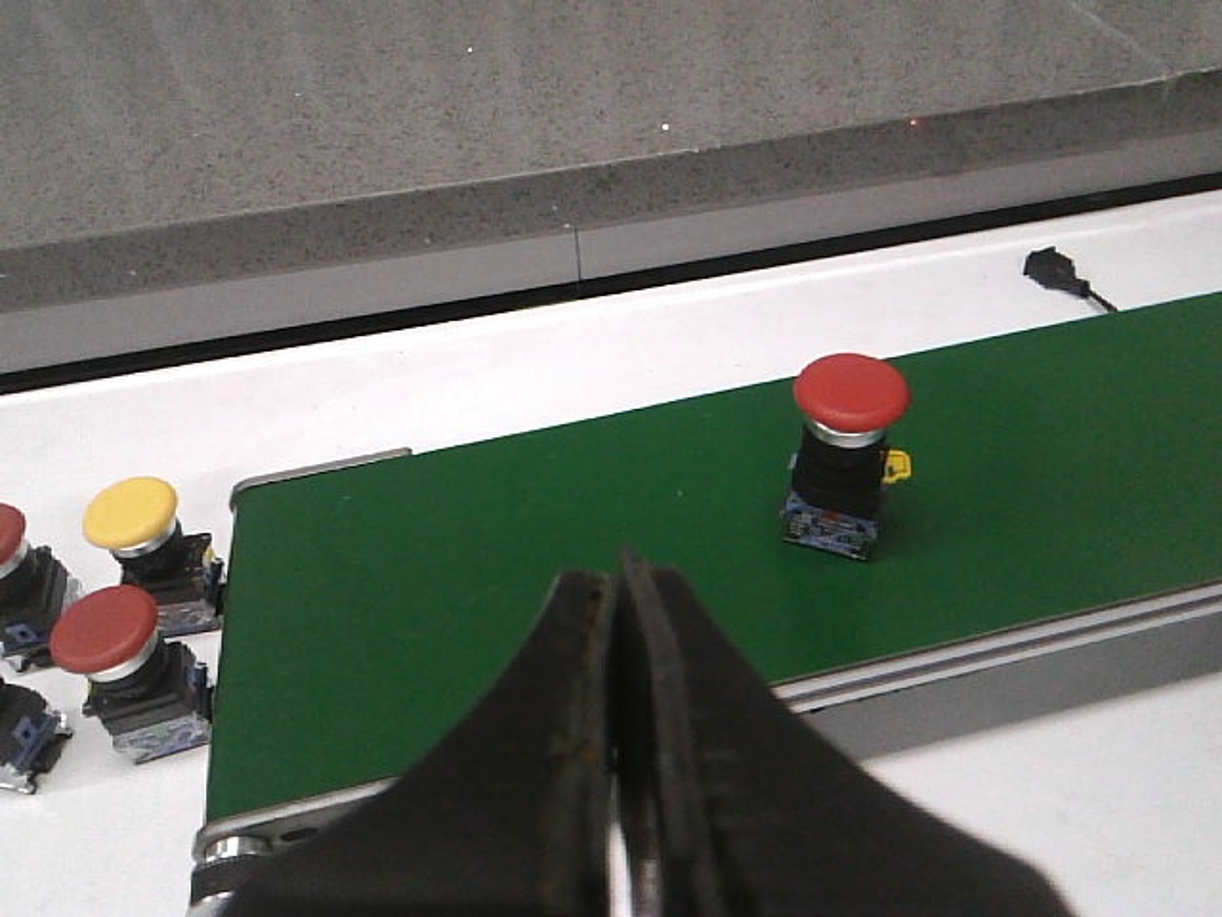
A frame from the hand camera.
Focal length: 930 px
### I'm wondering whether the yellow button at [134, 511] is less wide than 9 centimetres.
Yes

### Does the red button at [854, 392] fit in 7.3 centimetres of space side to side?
Yes

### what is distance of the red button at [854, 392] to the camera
32.0 centimetres

